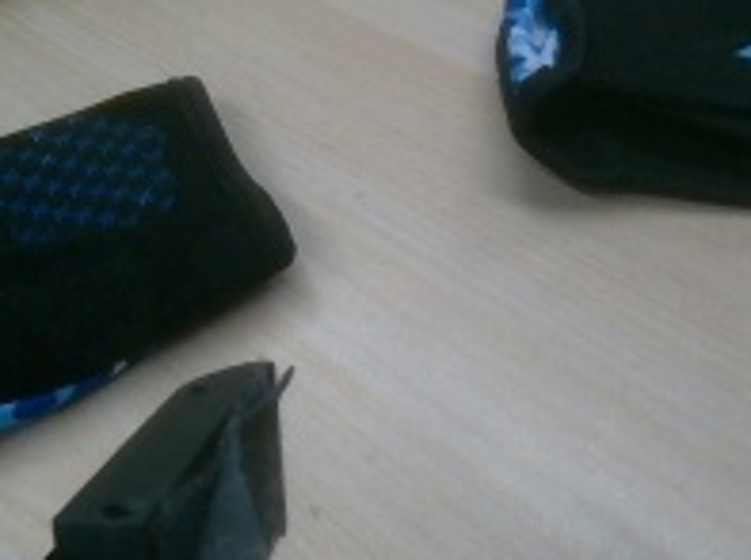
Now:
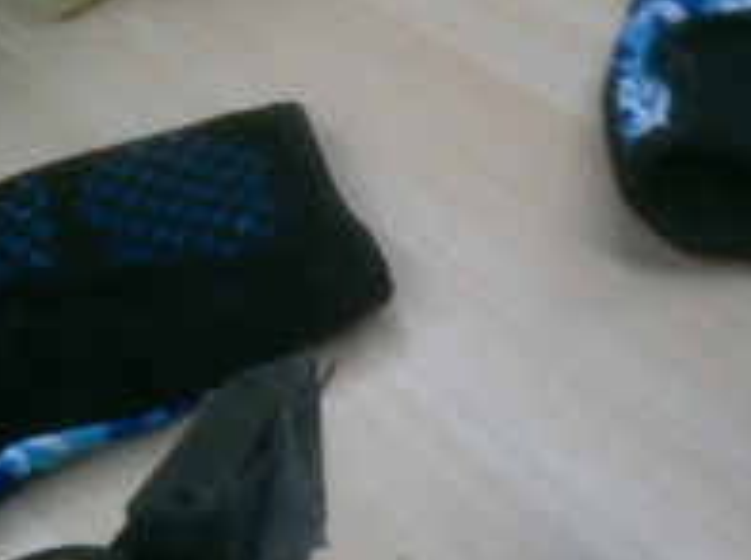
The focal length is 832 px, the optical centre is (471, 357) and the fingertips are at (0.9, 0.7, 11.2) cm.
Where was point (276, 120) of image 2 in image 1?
[174, 95]
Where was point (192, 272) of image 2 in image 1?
[93, 248]
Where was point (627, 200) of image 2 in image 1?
[522, 144]
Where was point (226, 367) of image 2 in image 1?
[131, 337]
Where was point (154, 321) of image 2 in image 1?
[55, 298]
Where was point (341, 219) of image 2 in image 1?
[242, 186]
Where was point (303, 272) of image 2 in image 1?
[203, 239]
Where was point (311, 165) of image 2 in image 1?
[211, 136]
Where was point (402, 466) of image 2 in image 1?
[313, 420]
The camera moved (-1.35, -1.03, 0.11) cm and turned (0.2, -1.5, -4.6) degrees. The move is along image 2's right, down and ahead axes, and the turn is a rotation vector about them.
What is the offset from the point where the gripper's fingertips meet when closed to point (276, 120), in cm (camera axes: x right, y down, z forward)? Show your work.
Same point in image 1: (174, 95)
Lens distortion: small
Corrected for the turn = (174, 95) rotated by (-0.2, 1.5, 4.6) degrees = (220, 79)
Shift in x = 220 − 276 = -56 px
Pixels from centre = 220 − 471 = -251 px
Depth = (focal length × move right − pixels from centre × move ahead) / shift = (832 × (-1.35) − (-251) × 0.11) / (-56) = (-1123.2 − (-27.61)) / (-56) = -1095.59 / (-56) = 19.6 cm
Right of the camera = (x − centre x) × depth / focal length = (276 − 471) × 19.6 / 832 = -4.6 cm
Down from the camera = (y − centre y) × depth / focal length = (120 − 357) × 19.6 / 832 = -5.6 cm
From the fingertips = (right, down, depth) − fingertips = (-4.6, -5.6, 19.6) − (0.9, 0.7, 11.2) = (-5.5, -6.3, 8.4) cm
Between the fingers? no
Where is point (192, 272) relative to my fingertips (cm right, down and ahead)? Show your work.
Same point in image 1: (93, 248)
Lens distortion: small
Corrected for the turn = (93, 248) rotated by (-0.2, 1.5, 4.6) degrees = (129, 223)
Shift in x = 129 − 192 = -63 px
Pixels from centre = 129 − 471 = -342 px
Depth = (focal length × move right − pixels from centre × move ahead) / shift = (832 × (-1.35) − (-342) × 0.11) / (-63) = (-1123.2 − (-37.62)) / (-63) = -1085.58 / (-63) = 17.2 cm
Right of the camera = (x − centre x) × depth / focal length = (192 − 471) × 17.2 / 832 = -5.8 cm
Down from the camera = (y − centre y) × depth / focal length = (272 − 357) × 17.2 / 832 = -1.8 cm
From the fingertips = (right, down, depth) − fingertips = (-5.8, -1.8, 17.2) − (0.9, 0.7, 11.2) = (-6.7, -2.5, 6.0) cm
Between the fingers? no
